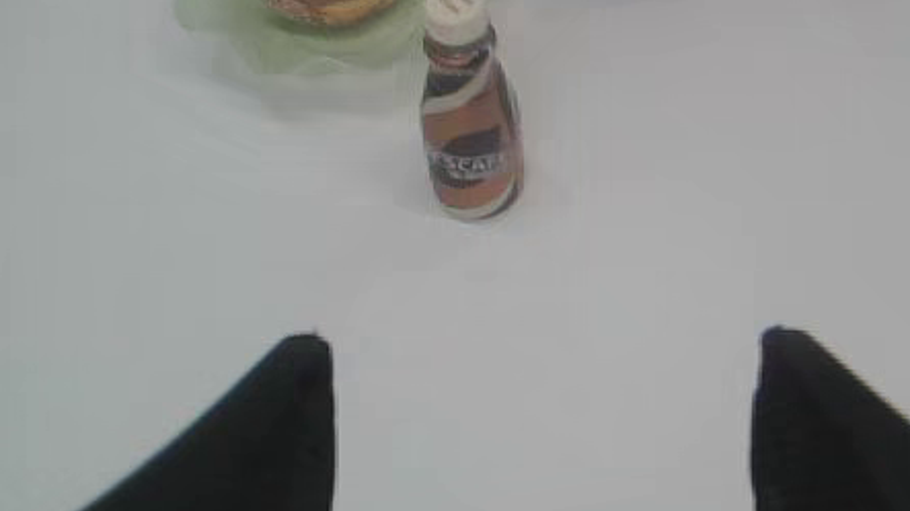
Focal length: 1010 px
<question>I need to line up with the bottle. How far sideways in cm?</question>
<answer>Roughly 3.3 cm to the left for the bottle.</answer>
